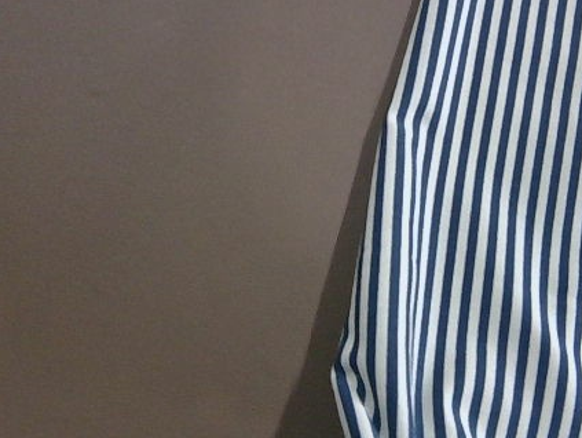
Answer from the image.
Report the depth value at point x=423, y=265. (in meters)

0.208

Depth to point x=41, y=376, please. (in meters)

0.217

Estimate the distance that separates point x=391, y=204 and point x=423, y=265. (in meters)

0.023

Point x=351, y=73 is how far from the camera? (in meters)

0.220

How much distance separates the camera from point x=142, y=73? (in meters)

0.226

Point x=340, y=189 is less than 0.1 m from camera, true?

No

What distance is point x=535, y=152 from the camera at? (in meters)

0.211

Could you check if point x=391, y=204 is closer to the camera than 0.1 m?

No

